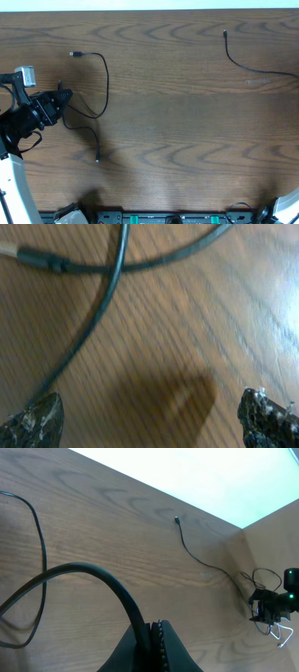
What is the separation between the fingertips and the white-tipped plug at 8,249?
0.122 m
